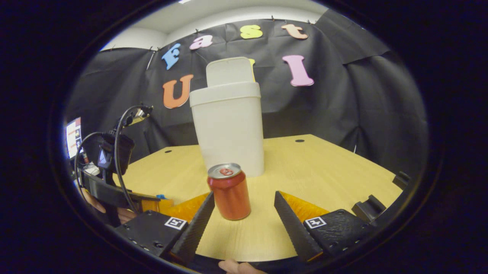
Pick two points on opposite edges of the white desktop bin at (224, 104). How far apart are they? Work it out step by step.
Physical span ~ 18.1 cm
Opposite edges: (196, 133), (262, 128)
Apparent span = sqrt((262 - 196)**2 + (133 - 128)**2) = 66 px
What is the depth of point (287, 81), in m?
0.66
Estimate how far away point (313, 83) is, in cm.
60.3
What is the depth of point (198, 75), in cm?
75.0
